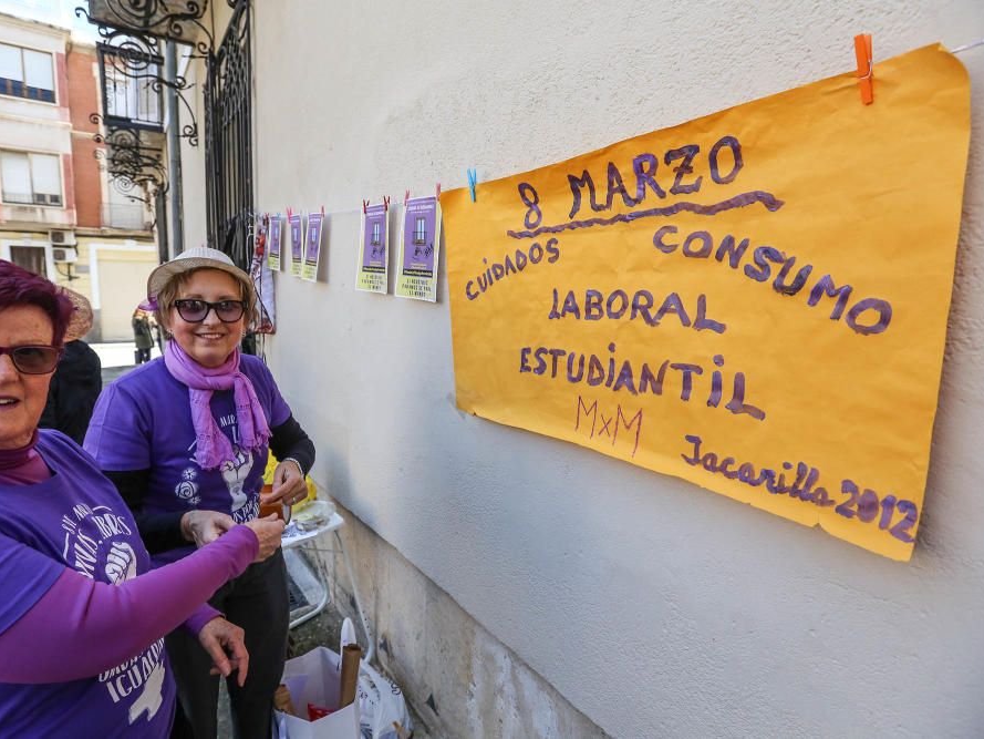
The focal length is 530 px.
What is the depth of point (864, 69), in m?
0.805
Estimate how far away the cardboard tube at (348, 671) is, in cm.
198.5
